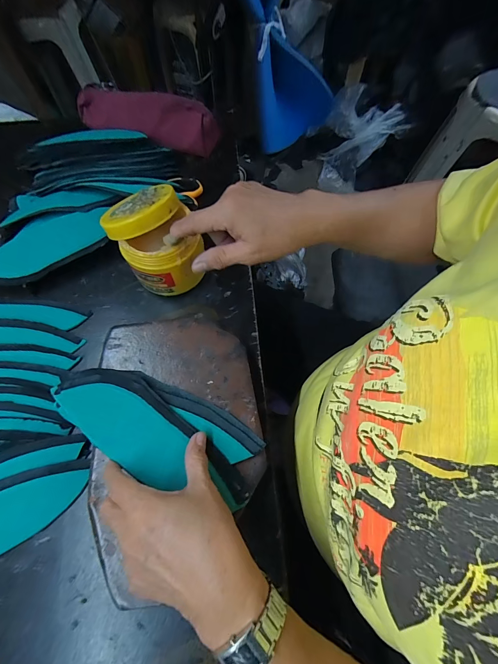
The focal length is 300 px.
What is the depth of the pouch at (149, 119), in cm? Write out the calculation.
Endpoints: (78, 97), (220, 135)
Actual size ≈ 24.8 cm
Size in pixels = √((220 - 78)² + (135 - 97)²) = 147 px
Distance from the camera = focal length · actual size / size in pixels = 300 · 24.8 / 147 = 50.6 cm
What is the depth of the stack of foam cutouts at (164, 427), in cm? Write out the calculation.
Endpoints: (53, 395), (243, 476)
Actual size ≈ 21.2 cm
Size in pixels = √((243 - 53)² + (476 - 395)²) = 207 px
Distance from the camera = focal length · actual size / size in pixels = 300 · 21.2 / 207 = 30.7 cm
